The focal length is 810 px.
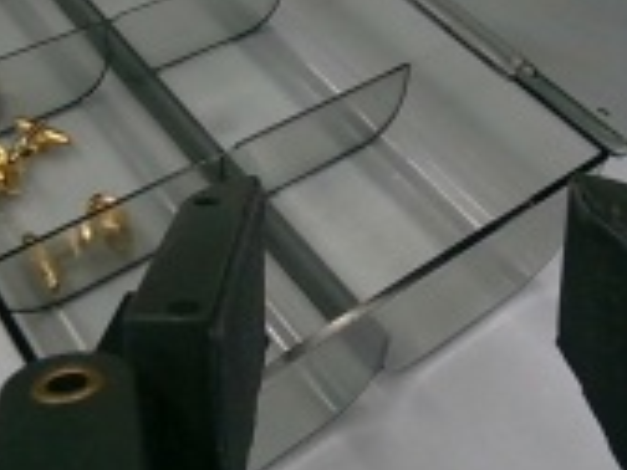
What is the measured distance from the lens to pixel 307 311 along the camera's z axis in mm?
191

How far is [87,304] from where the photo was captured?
0.19 metres

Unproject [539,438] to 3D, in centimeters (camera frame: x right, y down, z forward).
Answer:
(5.1, 4.5, 18.2)

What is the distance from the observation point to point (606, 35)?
270 millimetres

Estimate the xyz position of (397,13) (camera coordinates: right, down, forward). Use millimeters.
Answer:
(22, -59, 211)

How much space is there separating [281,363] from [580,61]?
17.4cm

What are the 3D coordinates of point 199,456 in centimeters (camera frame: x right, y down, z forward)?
(-1.0, 2.0, 7.5)

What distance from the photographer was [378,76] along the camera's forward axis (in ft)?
0.77

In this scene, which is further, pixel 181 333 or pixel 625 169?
pixel 625 169

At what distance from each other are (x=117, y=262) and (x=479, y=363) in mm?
90

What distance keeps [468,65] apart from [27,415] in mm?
155

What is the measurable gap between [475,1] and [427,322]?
5.81 inches

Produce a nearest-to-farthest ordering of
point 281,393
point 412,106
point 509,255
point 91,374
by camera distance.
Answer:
point 91,374 → point 281,393 → point 509,255 → point 412,106

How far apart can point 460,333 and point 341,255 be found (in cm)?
3.6

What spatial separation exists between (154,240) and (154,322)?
0.13 metres

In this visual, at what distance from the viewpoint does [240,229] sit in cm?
8.8

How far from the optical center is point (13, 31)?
251mm

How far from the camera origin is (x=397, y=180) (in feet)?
0.73

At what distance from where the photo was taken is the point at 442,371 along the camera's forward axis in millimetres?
191

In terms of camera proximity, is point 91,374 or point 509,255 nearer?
point 91,374

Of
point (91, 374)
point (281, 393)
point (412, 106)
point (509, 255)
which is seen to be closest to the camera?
point (91, 374)

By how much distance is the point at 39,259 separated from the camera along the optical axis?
0.655ft

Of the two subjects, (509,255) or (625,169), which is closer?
(509,255)
